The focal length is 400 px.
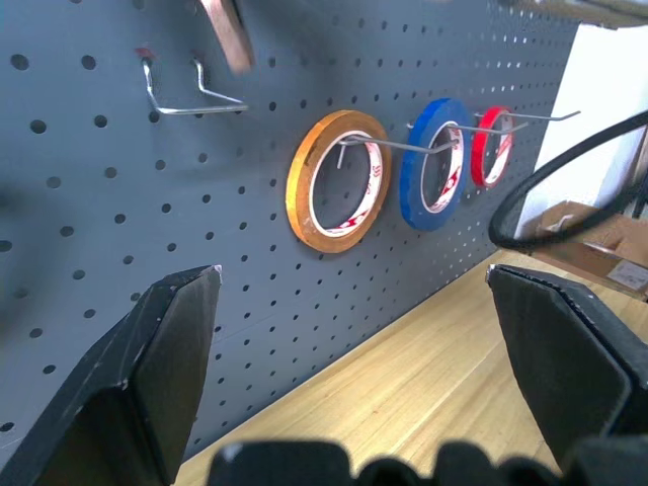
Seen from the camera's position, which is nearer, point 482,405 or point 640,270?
point 482,405

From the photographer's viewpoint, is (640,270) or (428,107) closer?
(428,107)

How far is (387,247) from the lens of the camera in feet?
1.392

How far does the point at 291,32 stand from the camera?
0.247 metres

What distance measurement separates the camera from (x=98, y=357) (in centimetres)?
6.5

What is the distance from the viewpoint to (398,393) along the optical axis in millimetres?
364

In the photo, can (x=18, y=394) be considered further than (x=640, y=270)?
No

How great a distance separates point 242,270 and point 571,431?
0.837ft

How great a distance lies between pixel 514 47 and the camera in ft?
1.452

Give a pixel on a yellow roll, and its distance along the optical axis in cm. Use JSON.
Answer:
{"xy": [303, 182], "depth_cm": 28.4}

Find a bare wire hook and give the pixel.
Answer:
[180,110]

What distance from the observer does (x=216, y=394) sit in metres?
0.298

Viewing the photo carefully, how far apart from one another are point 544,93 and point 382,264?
1.168 ft

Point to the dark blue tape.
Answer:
[417, 174]

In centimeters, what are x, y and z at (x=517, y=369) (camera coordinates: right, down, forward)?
(4.5, 2.8, 9.3)

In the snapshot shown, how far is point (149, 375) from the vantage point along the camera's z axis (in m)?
0.065

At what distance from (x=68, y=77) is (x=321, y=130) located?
0.501ft

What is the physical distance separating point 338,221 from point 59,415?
313 millimetres

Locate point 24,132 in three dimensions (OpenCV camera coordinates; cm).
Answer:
(-13.3, -5.2, 17.6)

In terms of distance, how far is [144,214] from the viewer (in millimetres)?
229
